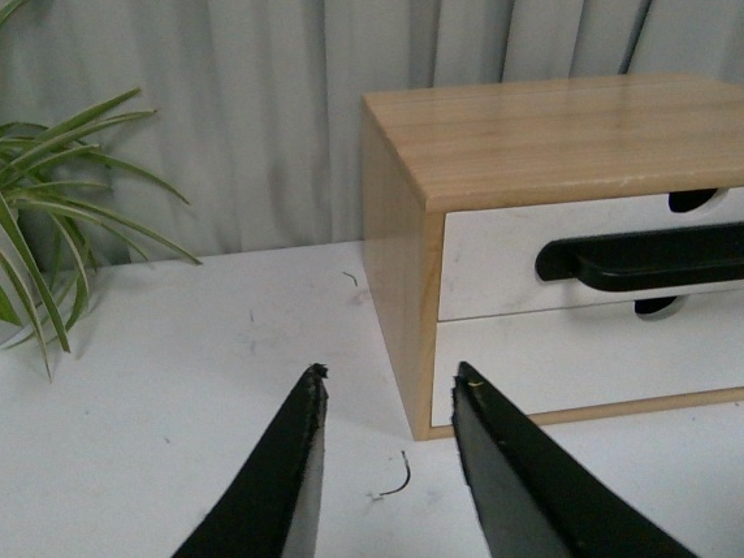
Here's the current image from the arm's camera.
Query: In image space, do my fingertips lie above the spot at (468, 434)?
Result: Yes.
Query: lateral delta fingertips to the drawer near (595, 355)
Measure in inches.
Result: Right by 7.3 in.
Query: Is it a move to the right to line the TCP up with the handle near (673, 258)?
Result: Yes.
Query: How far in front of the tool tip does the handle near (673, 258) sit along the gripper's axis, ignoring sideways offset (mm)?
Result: 185 mm.
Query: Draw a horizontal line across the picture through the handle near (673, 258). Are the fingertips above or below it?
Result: Below.
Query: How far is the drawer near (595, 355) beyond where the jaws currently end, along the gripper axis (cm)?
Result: 20.7 cm.
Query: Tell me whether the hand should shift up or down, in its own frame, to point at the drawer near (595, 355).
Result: Down.
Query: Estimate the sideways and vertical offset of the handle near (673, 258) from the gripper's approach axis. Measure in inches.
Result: Right by 7.7 in, down by 3.4 in.
